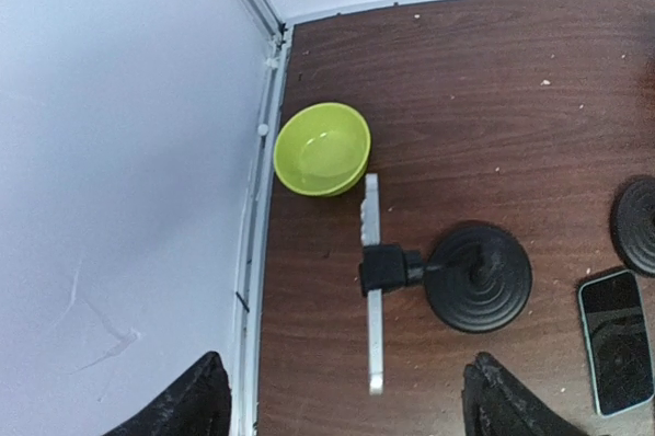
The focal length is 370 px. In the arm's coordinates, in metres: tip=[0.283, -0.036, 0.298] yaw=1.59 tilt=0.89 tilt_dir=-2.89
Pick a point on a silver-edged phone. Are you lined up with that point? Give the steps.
Silver-edged phone: pixel (617, 344)
Spot straight below the gripper: (423, 349)
Error right in the picture ≈ 0.207 m
Error up in the picture ≈ -0.021 m
Picture right, in the arm's axes = (cos(yaw), sin(yaw)) = (cos(1.59), sin(1.59)) = (-0.019, 1.000)
Picture up, in the arm's axes = (-sin(yaw), cos(yaw)) = (-1.000, -0.019)
Move = error right × picture right + error up × picture up = 0.207 × (-0.019, 1.000) + (-0.021) × (-1.000, -0.019) = (0.017, 0.207) m
New position = tip + move = (0.283, -0.036) + (0.017, 0.207) = (0.300, 0.171) m
Distance to move = √(0.017² + 0.207²) = 0.208 m
Lined up (within 0.02 m)? 0.208 ≥ 0.02, so no
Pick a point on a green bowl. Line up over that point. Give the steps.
Green bowl: pixel (322, 146)
Spot straight below the gripper: (423, 349)
Error right in the picture ≈ -0.106 m
Error up in the picture ≈ 0.239 m
Picture right, in the arm's axes = (cos(yaw), sin(yaw)) = (cos(1.59), sin(1.59)) = (-0.019, 1.000)
Picture up, in the arm's axes = (-sin(yaw), cos(yaw)) = (-1.000, -0.019)
Move = error right × picture right + error up × picture up = -0.106 × (-0.019, 1.000) + 0.239 × (-1.000, -0.019) = (-0.237, -0.111) m
New position = tip + move = (0.283, -0.036) + (-0.237, -0.111) = (0.046, -0.147) m
Distance to move = √((-0.237)² + (-0.111)²) = 0.262 m
Lined up already (within 0.02 m)? 0.262 ≥ 0.02, so no
